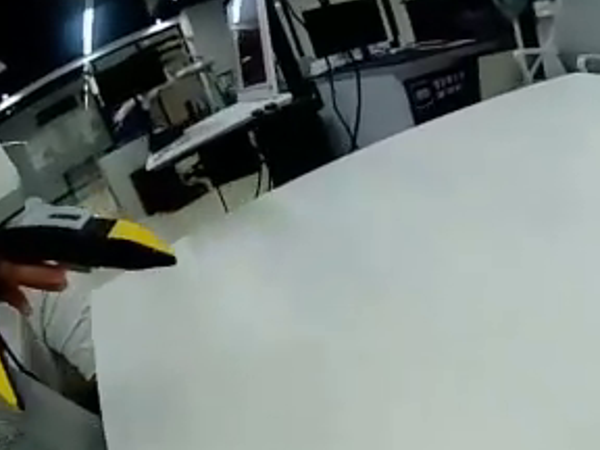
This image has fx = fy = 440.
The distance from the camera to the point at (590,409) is 17 cm.
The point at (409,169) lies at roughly 57 cm from the camera.
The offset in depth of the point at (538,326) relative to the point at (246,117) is -48 cm.
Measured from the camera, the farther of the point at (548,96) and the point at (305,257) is the point at (548,96).
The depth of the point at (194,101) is 415 cm.
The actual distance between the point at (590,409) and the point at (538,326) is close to 7 cm.
